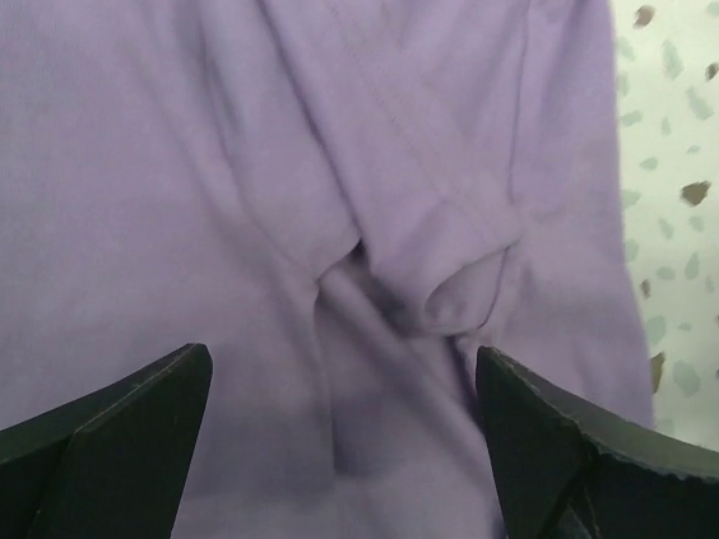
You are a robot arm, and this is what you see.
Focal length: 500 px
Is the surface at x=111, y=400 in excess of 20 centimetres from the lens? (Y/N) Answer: N
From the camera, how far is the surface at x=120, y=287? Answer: approximately 16.0 centimetres
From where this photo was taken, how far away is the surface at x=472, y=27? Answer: approximately 21.1 centimetres
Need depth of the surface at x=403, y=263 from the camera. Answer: approximately 17.8 centimetres
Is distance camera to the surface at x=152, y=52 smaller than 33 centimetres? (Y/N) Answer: Y
